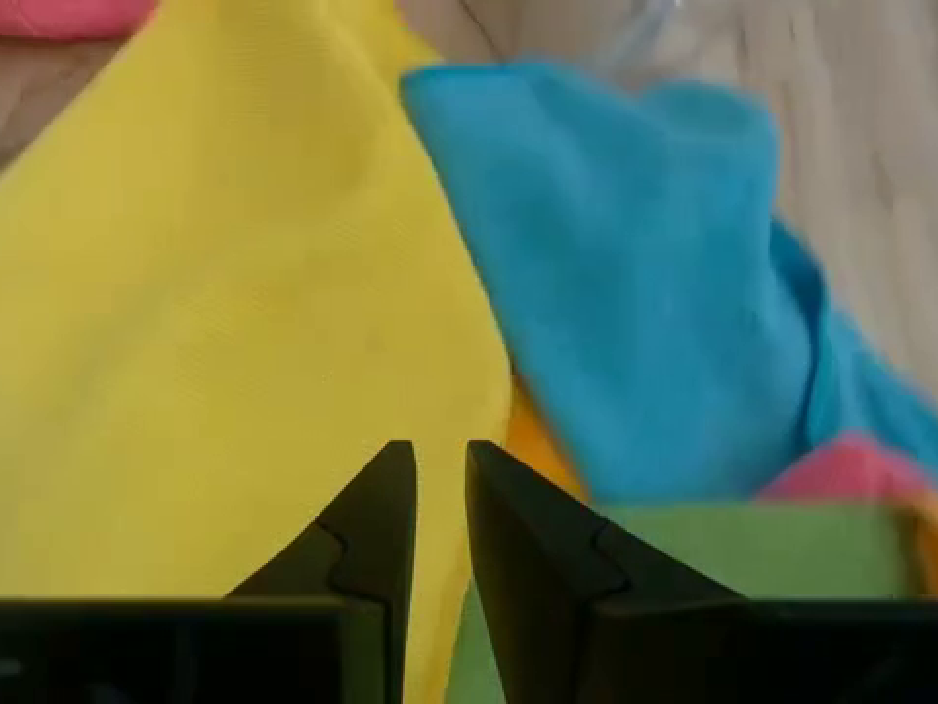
Prompt: Quick check: if the gripper pushes 20cm straight ahead, do the fingertips go beyond the yellow towel near column 190, row 315? Reply YES or NO.
Response: YES

Prompt: To place the pink towel near column 851, row 470 at the yellow towel near column 190, row 315, would a person move it down or up in the picture?
Response: Up

Prompt: Looking at the picture, would you say the yellow towel near column 190, row 315 is left or right of the pink towel near column 851, row 470?
Response: Left

